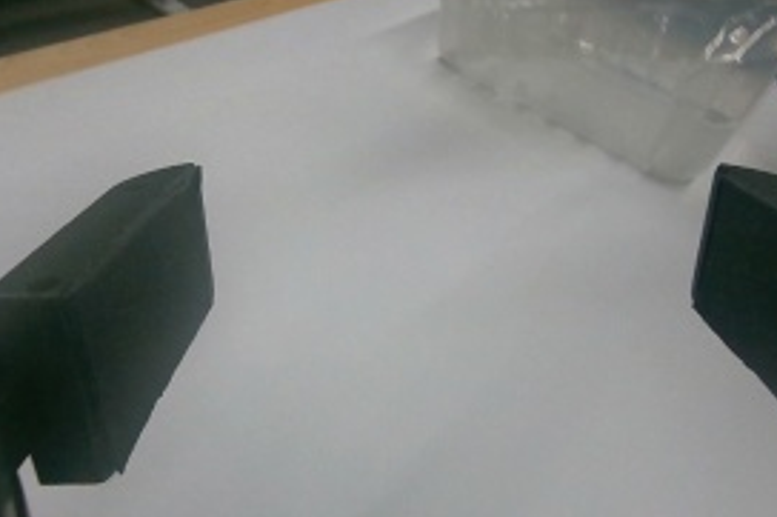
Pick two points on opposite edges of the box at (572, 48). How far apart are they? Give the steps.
Real size ≈ 22.3 cm
Edges: (442, 21), (769, 89)
Size in pixels = √((769 - 442)² + (89 - 21)²) = 334 px
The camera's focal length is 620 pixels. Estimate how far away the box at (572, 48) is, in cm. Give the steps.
Depth = focal length × real size / size in pixels = 620 × 22.3 / 334 = 41.4 cm
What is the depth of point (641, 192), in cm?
39.3
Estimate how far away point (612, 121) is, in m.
0.406
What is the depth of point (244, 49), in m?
0.452
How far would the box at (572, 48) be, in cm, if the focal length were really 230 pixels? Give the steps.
Depth = focal length × real size / size in pixels = 230 × 22.3 / 334 = 15.4 cm
